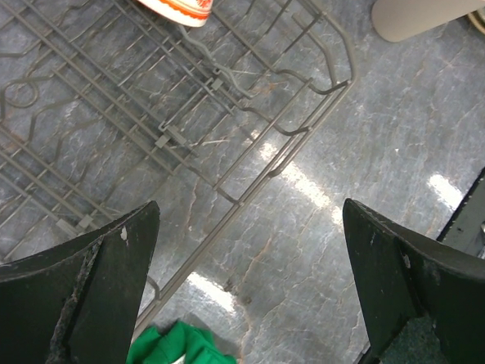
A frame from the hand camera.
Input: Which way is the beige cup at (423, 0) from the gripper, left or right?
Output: Right, that's it.
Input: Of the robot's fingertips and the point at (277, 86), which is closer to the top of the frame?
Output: The point at (277, 86) is nearer the top of the frame than the robot's fingertips.
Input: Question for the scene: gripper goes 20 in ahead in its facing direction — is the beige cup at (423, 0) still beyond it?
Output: Nope.
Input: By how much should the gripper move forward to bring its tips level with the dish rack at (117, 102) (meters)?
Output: About 0.169 m.
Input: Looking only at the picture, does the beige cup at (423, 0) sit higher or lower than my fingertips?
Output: The beige cup at (423, 0) is higher in the picture.
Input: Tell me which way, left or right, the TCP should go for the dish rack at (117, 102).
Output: Left, I think.
